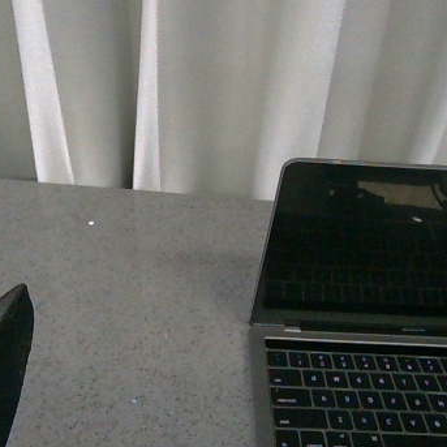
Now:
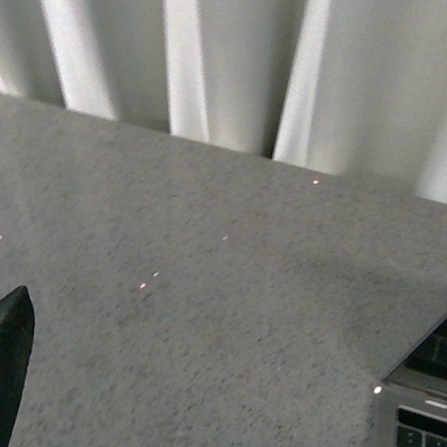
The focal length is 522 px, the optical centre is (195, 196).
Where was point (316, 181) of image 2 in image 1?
[172, 199]
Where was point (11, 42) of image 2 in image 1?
out of view
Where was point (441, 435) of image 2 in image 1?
[299, 350]
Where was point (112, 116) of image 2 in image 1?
out of view
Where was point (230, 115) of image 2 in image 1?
[90, 153]
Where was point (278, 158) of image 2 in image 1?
[137, 187]
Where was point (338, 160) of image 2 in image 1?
[186, 181]
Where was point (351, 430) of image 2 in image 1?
[232, 365]
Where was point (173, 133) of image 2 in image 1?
[41, 180]
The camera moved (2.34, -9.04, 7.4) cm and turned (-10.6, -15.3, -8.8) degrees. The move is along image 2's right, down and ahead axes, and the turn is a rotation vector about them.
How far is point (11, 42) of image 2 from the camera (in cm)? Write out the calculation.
Same point in image 1: out of view, so can't triangulate
Depth by eye ≈ 63.9 cm
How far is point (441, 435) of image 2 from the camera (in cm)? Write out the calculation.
Same point in image 1: (299, 350)
Lens distortion: small
Corrected for the turn = (299, 350) rotated by (10.6, 15.3, 8.8) degrees = (428, 284)
Parallax in y = 284 − 435 = -151 px
Pixels from centre = 284 − 196 = 88 px
Depth = (focal length × move down − pixels from centre × move ahead) / parallax = (522 × (-9.04) − 88 × 7.4) / (-151) = (-4718.88 − 651.2) / (-151) = -5370.08 / (-151) = 35.6 cm
